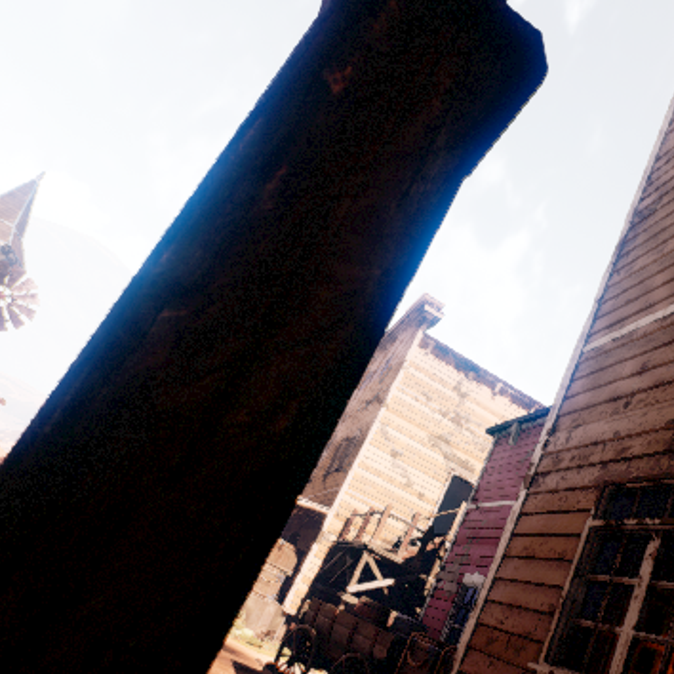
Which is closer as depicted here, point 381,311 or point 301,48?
point 381,311

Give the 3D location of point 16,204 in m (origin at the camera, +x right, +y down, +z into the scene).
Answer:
(-21.34, -8.53, 47.77)

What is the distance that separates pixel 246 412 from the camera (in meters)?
0.76

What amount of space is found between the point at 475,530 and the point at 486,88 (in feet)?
43.9

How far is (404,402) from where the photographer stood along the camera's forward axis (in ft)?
68.2

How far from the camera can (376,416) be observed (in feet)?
67.5

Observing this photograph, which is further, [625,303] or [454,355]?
[454,355]

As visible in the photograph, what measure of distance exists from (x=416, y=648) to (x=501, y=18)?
8352 millimetres

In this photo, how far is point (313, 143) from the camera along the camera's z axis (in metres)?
0.89

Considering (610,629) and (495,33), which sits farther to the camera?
(610,629)

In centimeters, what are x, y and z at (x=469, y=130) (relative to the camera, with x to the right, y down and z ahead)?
(21, -31, 96)

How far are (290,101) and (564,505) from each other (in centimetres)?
467

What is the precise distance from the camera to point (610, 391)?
5119 millimetres

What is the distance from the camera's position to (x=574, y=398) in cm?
571

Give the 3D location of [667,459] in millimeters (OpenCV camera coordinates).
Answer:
(2305, 849, 3865)

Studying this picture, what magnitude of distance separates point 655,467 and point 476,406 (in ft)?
58.2

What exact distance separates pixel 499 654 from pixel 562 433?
2.12 m

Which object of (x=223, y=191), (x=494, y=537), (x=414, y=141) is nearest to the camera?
(x=223, y=191)

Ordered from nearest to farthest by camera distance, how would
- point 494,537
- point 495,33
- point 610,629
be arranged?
point 495,33 < point 610,629 < point 494,537

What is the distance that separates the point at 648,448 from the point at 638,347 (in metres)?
1.25

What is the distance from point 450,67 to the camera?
0.99 m

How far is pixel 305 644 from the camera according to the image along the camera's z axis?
35.9 ft

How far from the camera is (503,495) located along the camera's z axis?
1270 centimetres
